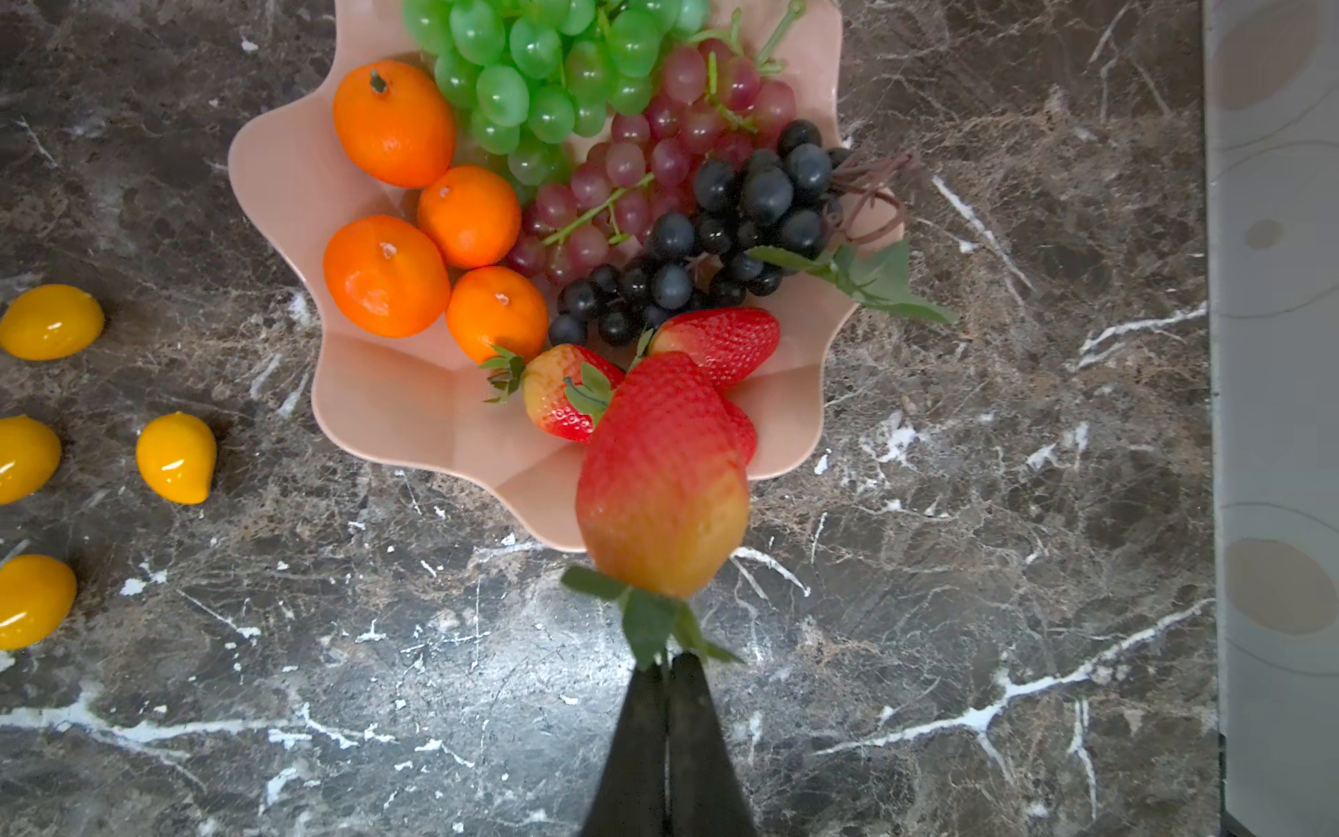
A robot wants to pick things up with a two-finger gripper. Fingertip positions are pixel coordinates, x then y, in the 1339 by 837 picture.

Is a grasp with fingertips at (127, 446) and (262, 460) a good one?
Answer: Yes

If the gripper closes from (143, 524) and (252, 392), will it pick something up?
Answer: Yes

